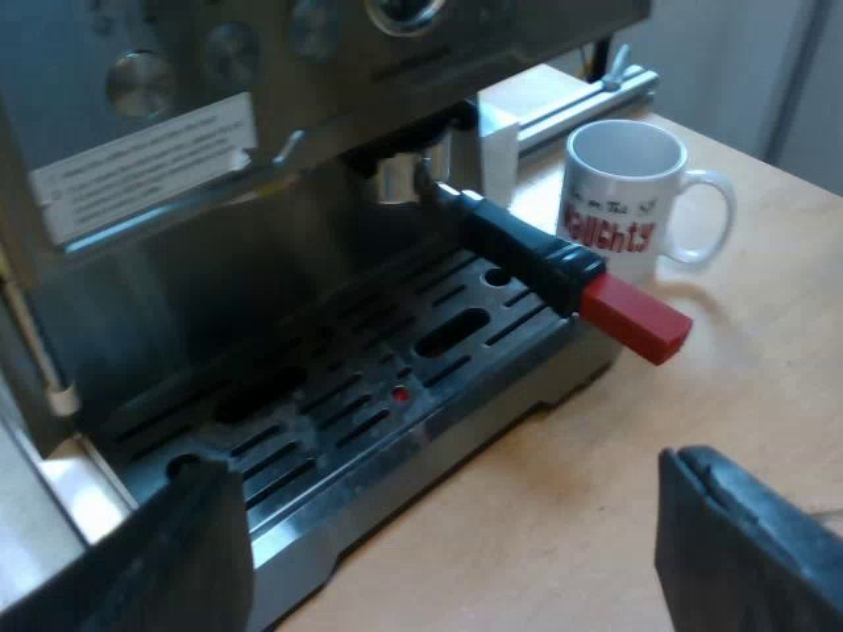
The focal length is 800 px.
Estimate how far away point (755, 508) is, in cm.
9.5
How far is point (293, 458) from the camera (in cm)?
40.2
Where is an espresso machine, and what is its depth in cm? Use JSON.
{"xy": [250, 286], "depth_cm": 44.9}
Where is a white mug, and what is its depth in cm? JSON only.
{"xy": [610, 213], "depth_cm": 54.7}
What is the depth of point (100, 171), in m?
0.232
